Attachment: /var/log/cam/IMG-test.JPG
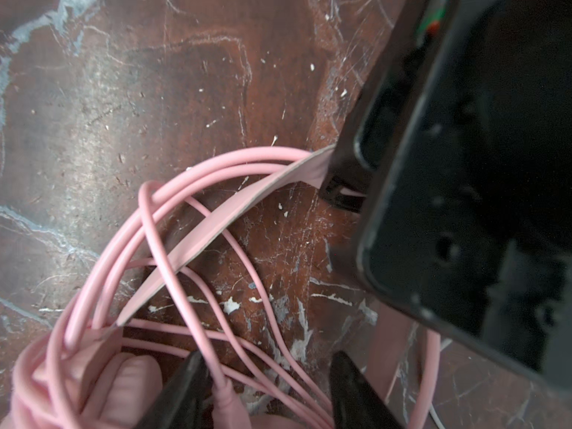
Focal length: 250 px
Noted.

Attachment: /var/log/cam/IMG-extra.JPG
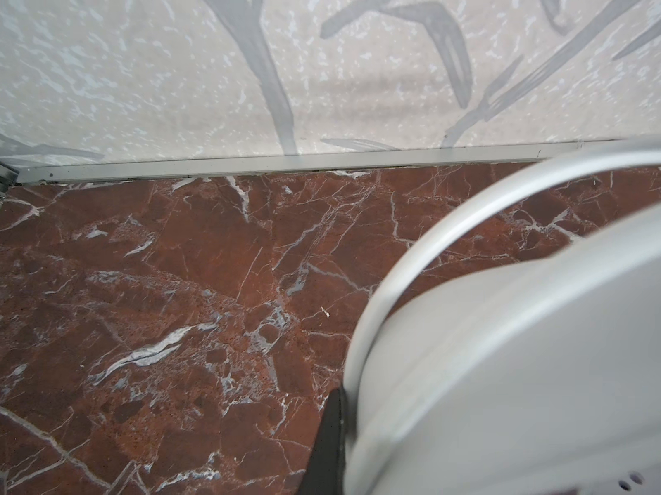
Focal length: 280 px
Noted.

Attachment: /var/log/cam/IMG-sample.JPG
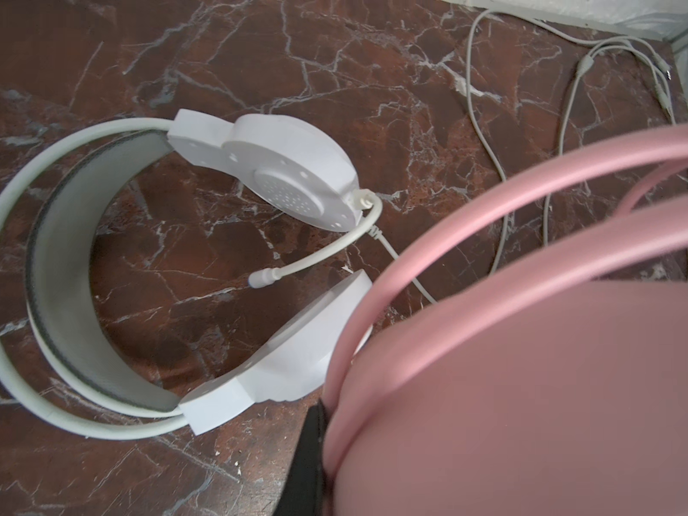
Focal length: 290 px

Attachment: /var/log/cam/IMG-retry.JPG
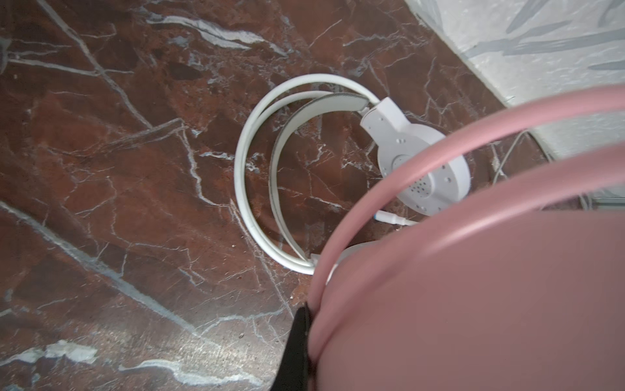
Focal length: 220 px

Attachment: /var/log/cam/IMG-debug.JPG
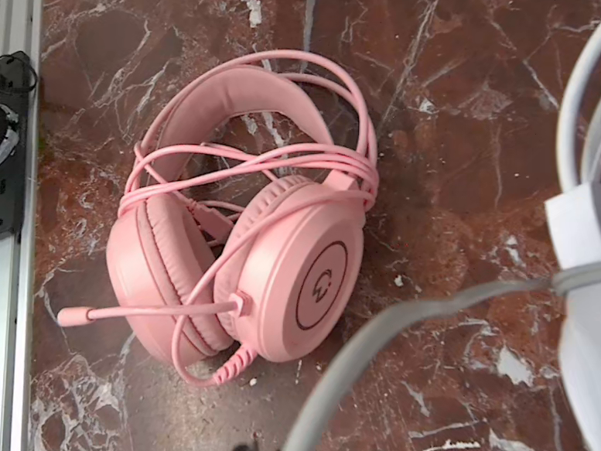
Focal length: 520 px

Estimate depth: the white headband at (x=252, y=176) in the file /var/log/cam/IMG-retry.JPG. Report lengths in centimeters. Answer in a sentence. The camera is 22.2 centimetres from the white headband at (x=252, y=176) in the file /var/log/cam/IMG-retry.JPG.
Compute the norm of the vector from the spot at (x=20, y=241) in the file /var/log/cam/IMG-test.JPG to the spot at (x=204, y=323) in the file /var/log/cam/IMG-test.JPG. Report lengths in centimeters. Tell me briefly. Roughly 10.9 centimetres.
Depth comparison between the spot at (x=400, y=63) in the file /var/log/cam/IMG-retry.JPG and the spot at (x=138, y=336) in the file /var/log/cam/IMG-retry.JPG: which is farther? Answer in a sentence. The spot at (x=400, y=63) in the file /var/log/cam/IMG-retry.JPG lies farther out.
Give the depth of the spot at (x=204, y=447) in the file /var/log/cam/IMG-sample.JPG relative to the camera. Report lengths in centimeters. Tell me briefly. Roughly 20.2 centimetres.
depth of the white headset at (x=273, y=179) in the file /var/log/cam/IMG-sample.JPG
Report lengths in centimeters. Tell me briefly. Somewhere near 17.9 centimetres.
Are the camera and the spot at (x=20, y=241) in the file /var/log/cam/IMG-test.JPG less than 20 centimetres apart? Yep
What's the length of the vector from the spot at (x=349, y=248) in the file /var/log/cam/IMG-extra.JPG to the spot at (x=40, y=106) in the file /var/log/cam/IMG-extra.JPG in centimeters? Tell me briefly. Somewhere around 35.8 centimetres.
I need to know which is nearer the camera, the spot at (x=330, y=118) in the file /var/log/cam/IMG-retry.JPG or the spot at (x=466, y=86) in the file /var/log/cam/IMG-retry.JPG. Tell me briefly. The spot at (x=330, y=118) in the file /var/log/cam/IMG-retry.JPG, it seems.
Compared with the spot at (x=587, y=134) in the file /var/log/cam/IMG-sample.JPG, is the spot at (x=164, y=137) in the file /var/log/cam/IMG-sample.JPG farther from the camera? Nope
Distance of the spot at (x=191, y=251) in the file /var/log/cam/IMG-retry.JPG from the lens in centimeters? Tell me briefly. 20.2 centimetres, roughly.
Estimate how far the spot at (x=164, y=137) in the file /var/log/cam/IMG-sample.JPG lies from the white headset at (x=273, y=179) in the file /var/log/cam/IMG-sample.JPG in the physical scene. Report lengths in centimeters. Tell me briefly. 7.9 centimetres
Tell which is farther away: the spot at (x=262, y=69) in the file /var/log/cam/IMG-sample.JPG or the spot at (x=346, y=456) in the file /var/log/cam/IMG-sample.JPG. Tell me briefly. The spot at (x=262, y=69) in the file /var/log/cam/IMG-sample.JPG, by depth.
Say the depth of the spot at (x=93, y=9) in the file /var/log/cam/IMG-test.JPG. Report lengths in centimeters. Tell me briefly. About 12.7 centimetres.
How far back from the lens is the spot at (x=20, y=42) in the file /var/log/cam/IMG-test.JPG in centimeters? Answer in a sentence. I'd say 11.9 centimetres.
